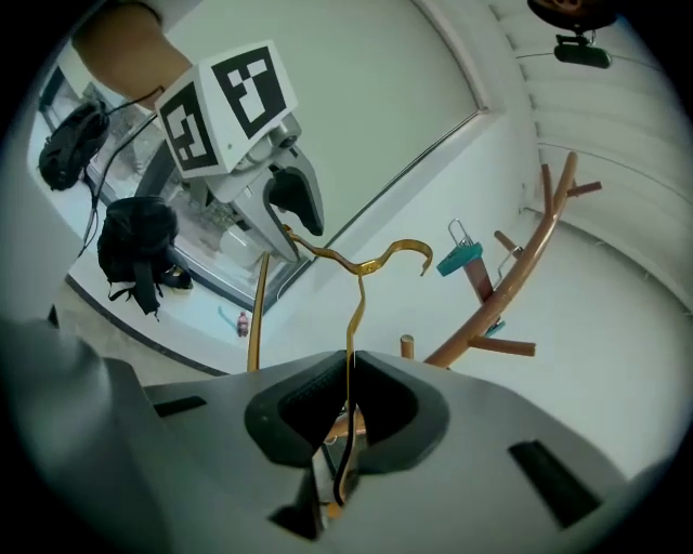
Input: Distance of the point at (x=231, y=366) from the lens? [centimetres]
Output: 74.8 centimetres.
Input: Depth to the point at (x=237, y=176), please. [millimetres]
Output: It's about 96 millimetres away.
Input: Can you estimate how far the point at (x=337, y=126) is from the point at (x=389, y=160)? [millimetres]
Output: Roughly 316 millimetres in a straight line.
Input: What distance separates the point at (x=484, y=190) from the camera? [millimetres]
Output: Estimated at 797 millimetres.
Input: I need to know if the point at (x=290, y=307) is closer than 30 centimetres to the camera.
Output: No.
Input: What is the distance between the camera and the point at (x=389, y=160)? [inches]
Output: That's 29.4 inches.
